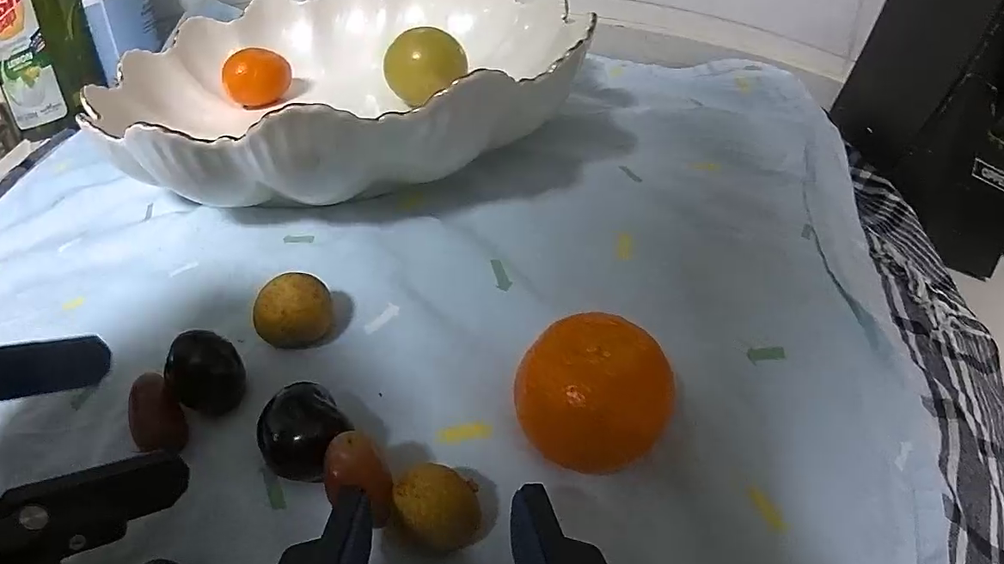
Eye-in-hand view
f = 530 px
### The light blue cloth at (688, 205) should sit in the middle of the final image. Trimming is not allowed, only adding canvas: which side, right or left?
Right

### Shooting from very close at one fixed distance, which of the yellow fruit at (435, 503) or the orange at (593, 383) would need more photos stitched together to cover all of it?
The orange

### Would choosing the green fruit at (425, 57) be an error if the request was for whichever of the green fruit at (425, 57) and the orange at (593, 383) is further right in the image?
Yes

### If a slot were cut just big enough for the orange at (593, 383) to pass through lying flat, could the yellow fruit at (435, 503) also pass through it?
Yes

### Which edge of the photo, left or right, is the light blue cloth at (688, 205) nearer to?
Right

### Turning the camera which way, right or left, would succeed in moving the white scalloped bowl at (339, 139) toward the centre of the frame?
Left

